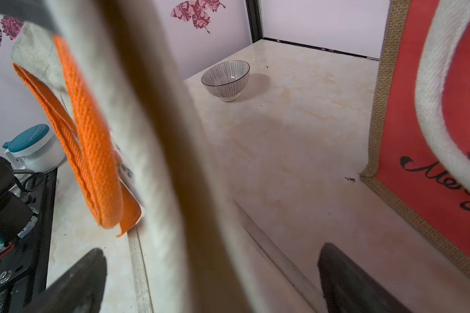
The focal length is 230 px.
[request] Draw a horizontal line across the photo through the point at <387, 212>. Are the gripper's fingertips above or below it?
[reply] Below.
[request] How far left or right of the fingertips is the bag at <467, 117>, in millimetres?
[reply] Right: 200 millimetres.
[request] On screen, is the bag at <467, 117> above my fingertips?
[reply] Yes.
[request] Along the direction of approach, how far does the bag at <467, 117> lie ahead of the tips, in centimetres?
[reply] Approximately 10.2 centimetres.
